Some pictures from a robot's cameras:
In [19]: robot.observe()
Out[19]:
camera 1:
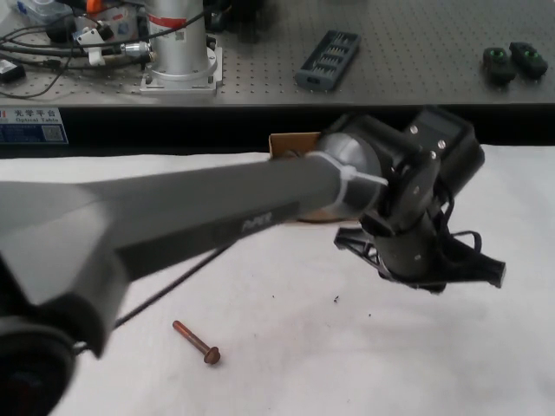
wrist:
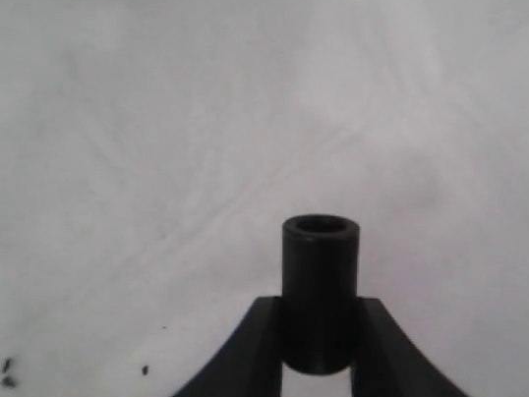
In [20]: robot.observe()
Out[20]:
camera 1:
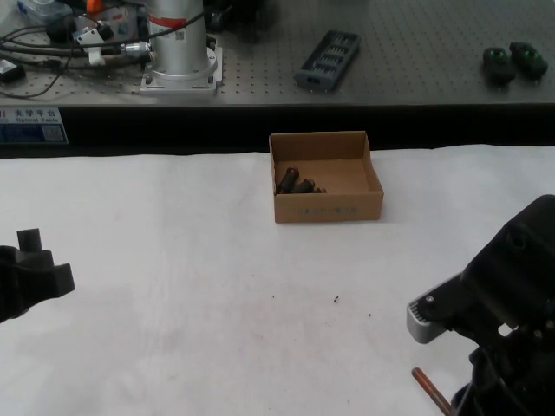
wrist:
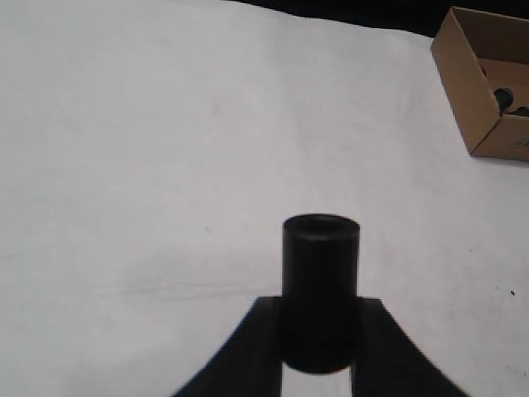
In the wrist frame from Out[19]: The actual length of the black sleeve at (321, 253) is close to 3.9 centimeters.
